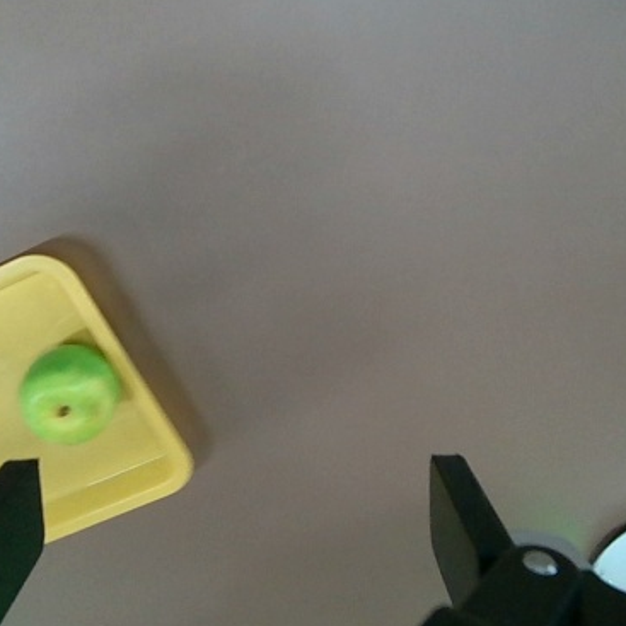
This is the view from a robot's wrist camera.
Question: Could the gripper sweep through the whole left half of the photo and hit the green apple?
Answer: Yes.

Question: Drag the green apple horizontally toward the nearest side edge of the frame. Which of its sides is at the front, right or left?
Answer: Left.

